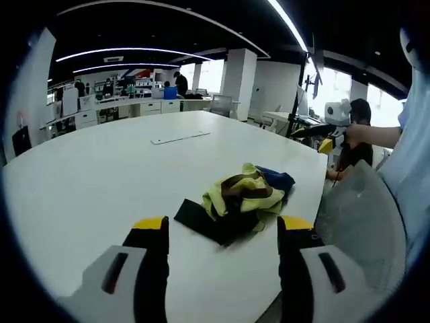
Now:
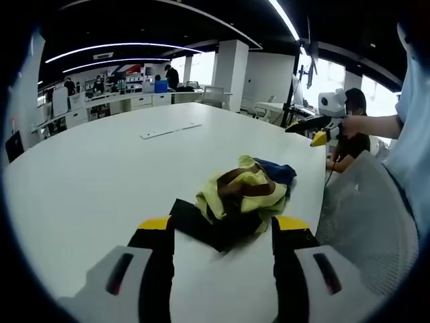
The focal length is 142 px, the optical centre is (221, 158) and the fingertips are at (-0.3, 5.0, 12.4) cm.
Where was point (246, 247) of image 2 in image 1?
[245, 243]
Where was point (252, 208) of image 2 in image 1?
[251, 208]
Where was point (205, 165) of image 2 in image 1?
[211, 171]
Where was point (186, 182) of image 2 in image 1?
[193, 185]
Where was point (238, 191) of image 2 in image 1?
[239, 194]
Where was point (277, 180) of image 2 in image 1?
[275, 186]
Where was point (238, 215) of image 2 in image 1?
[238, 214]
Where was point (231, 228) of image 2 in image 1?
[231, 225]
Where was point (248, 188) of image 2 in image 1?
[247, 192]
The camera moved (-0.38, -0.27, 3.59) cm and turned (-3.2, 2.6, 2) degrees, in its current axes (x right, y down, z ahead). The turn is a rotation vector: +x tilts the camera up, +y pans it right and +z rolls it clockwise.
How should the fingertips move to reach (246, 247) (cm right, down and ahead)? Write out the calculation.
Match in image 1: (245, 243)
Lens distortion: too large to triangulate
Depth: about 18.1 cm
Right of the camera: about 3.9 cm
Down from the camera: about 13.5 cm
From the fingertips = (right, down, depth) - fingertips = (3.9, 13.5, 18.1) - (-0.3, 5.0, 12.4) = (4.2, 8.5, 5.7) cm
Between the fingers? no
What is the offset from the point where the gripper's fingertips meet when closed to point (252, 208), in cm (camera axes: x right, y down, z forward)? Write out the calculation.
Match in image 1: (251, 208)
Lens distortion: too large to triangulate
Depth: about 20.0 cm
Right of the camera: about 4.7 cm
Down from the camera: about 7.4 cm
From the fingertips = (right, down, depth) - fingertips = (4.7, 7.4, 20.0) - (-0.3, 5.0, 12.4) = (5.0, 2.4, 7.6) cm
Between the fingers? no
